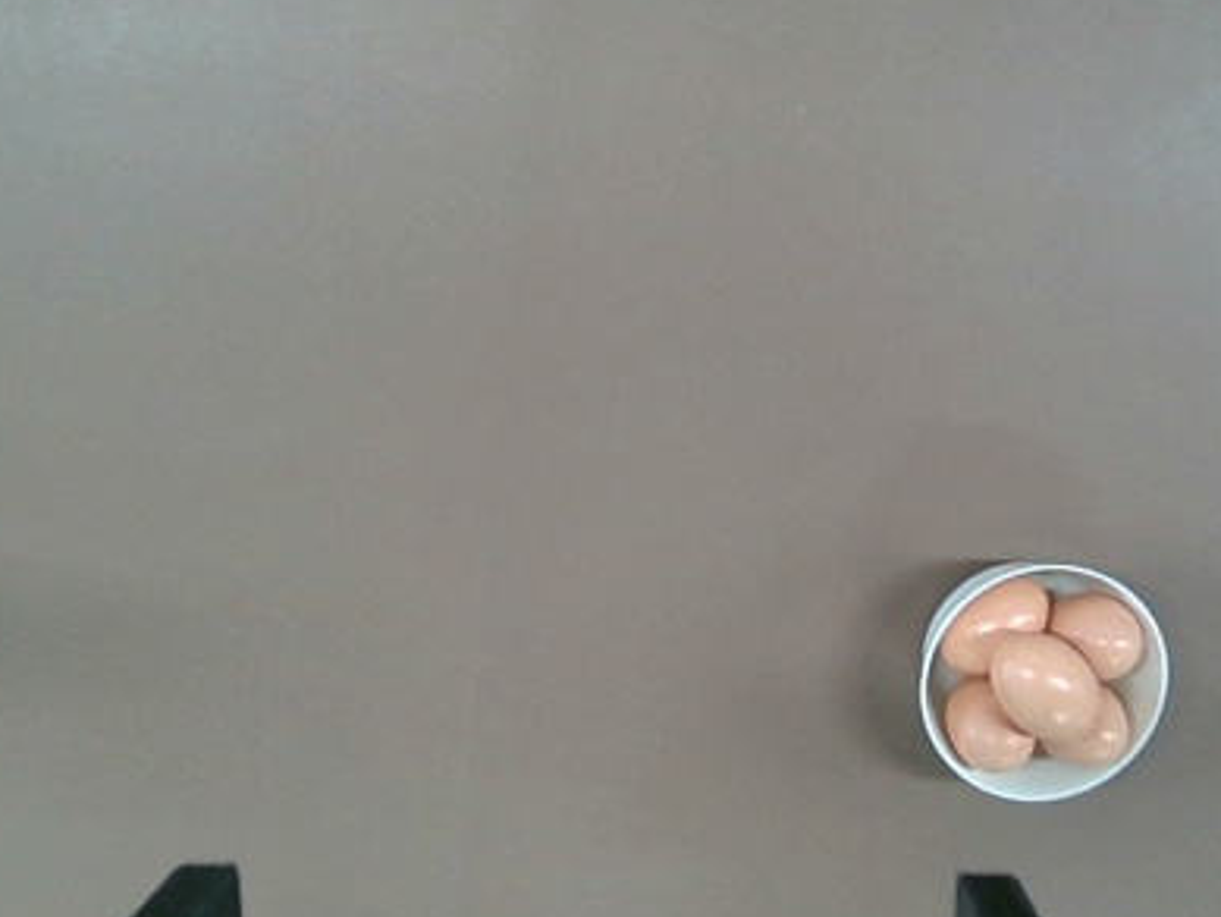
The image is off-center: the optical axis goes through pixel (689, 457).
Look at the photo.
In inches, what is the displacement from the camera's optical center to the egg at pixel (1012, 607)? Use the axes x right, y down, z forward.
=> (6.1, 2.8, 22.7)
